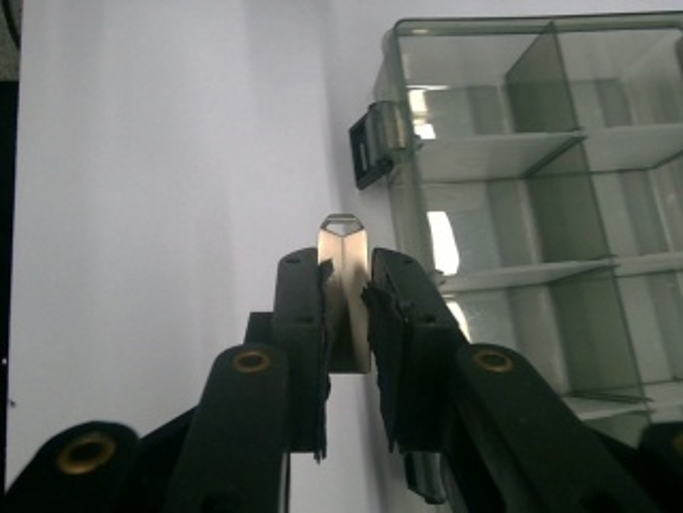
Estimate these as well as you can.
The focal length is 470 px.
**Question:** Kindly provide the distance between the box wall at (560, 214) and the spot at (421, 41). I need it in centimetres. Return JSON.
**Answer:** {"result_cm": 8.8}

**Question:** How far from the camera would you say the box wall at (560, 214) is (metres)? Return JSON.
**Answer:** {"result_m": 0.193}

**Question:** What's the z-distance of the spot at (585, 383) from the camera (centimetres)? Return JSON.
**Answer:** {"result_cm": 18.3}

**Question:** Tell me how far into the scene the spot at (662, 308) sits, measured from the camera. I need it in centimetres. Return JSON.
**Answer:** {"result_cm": 21.1}

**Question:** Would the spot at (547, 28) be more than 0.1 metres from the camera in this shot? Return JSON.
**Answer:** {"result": true}

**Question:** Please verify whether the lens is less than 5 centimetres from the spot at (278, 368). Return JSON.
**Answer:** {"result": false}

